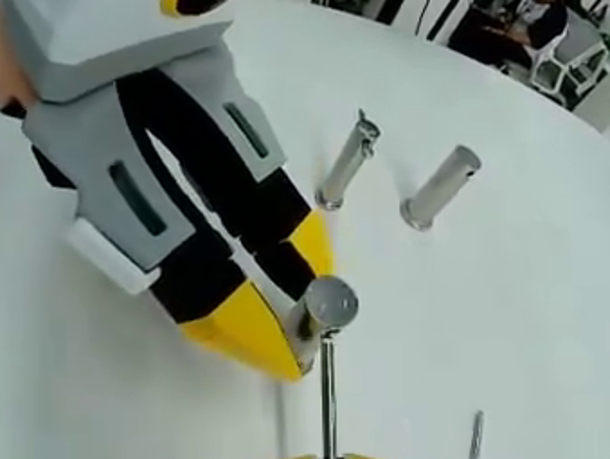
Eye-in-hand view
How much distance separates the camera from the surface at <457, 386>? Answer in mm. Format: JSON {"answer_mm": 194}
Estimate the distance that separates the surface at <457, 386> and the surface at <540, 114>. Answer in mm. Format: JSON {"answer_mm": 512}
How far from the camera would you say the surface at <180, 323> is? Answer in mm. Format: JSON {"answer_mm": 115}
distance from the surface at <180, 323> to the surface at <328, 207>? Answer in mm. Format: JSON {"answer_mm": 141}
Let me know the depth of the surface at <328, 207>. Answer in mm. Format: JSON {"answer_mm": 238}
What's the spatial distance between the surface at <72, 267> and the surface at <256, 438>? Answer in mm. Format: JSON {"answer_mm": 124}
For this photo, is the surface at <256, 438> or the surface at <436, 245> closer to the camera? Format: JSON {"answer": "surface at <256, 438>"}
